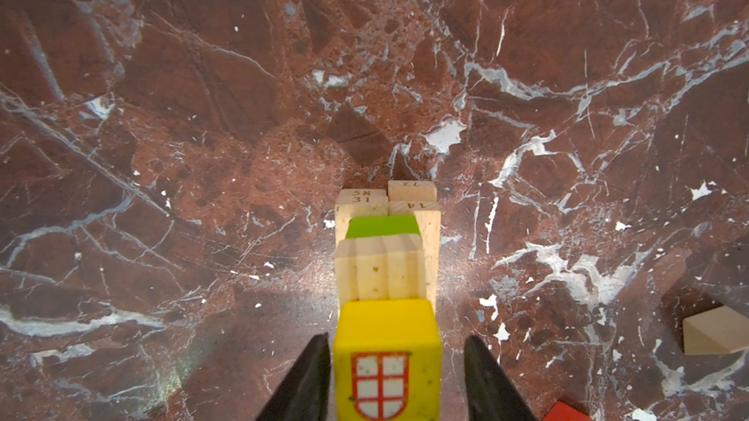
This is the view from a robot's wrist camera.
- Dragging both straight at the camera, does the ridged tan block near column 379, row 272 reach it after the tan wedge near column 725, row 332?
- No.
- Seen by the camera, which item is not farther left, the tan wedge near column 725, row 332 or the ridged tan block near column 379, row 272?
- The tan wedge.
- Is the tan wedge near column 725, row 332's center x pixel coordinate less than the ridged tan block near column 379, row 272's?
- No.
